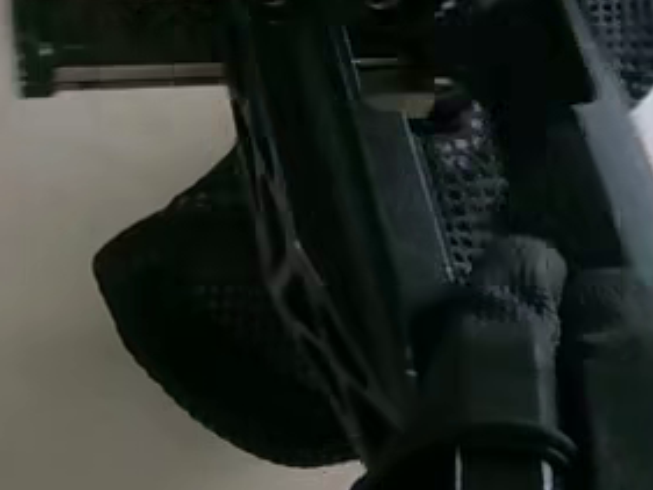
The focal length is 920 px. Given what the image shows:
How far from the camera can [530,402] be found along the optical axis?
6.4 cm

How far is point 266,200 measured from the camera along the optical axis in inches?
4.66

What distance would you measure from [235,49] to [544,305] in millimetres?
64

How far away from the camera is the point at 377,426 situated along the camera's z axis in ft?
0.33

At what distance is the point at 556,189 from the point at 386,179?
0.02 m

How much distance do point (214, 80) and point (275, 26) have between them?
28 mm

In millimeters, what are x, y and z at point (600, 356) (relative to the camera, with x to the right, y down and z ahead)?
(21, 9, 69)

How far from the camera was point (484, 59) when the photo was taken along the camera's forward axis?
124mm

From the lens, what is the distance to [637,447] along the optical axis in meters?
0.06

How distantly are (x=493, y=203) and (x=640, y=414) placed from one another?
67mm

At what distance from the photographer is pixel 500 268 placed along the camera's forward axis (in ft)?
0.28

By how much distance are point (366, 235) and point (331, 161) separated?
11 mm

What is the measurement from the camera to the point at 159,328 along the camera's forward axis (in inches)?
6.42

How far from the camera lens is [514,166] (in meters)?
0.12

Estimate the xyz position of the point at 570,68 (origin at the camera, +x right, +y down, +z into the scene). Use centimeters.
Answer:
(3.1, -2.2, 11.4)

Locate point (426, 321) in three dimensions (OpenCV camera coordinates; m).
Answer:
(0.010, 0.008, 0.095)

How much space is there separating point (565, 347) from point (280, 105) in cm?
5.2

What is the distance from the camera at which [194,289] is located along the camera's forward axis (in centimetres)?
16.0
